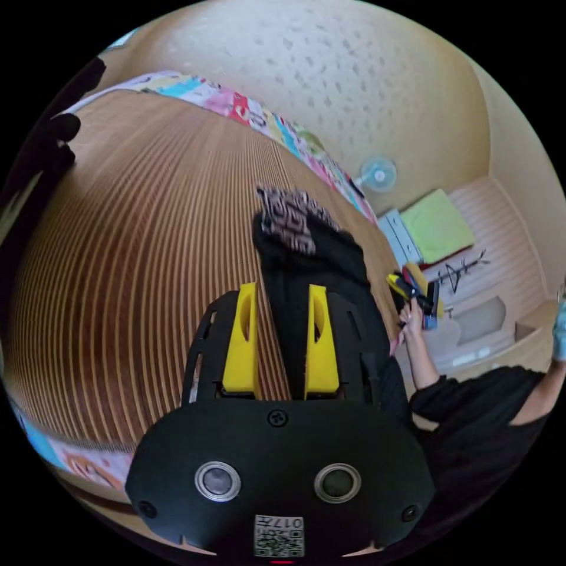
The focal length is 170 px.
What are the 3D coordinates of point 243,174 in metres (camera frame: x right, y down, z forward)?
(-0.096, -0.253, 0.314)

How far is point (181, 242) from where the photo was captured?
0.178m

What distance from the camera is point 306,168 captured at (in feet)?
2.087

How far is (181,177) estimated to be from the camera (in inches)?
8.14

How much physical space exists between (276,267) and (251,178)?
239 mm

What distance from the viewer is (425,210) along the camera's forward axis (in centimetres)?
174.8

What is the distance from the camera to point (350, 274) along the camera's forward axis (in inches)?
16.37

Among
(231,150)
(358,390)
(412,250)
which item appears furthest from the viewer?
(412,250)

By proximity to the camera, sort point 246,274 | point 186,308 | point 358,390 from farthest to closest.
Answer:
point 246,274
point 186,308
point 358,390

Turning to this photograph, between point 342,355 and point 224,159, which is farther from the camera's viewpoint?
point 224,159

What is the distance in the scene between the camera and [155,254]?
0.152 m

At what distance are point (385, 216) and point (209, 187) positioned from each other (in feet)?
8.567

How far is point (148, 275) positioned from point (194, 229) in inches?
3.47

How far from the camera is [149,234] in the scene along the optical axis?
152mm

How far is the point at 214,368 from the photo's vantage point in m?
0.065

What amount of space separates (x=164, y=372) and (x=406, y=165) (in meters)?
2.470

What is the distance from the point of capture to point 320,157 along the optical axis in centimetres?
94.3

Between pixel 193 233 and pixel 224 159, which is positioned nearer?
pixel 193 233

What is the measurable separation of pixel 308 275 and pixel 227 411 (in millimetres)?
275

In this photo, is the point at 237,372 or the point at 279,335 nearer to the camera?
the point at 237,372

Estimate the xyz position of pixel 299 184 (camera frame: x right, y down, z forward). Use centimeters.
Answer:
(4.4, -34.6, 49.4)

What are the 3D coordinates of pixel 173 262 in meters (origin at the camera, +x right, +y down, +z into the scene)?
(-0.130, -0.029, 0.163)
